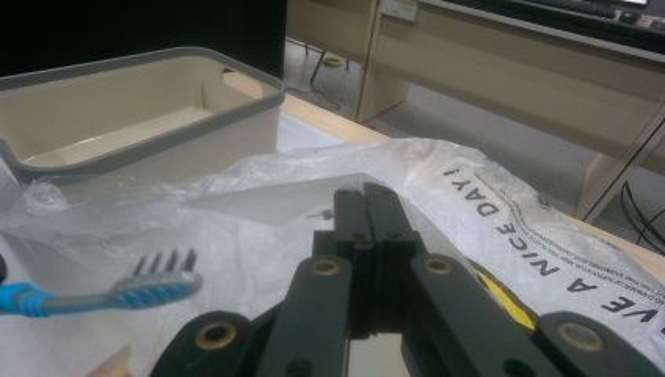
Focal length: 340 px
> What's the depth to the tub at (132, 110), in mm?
450 millimeters from the camera.
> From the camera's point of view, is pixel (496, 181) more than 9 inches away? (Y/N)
Y
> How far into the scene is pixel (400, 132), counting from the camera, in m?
That's 2.013 meters.
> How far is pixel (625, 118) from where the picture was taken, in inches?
The camera is 49.1 inches from pixel (625, 118).
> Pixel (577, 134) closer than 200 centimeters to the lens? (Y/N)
Y
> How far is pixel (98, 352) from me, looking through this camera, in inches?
9.2 inches or so.
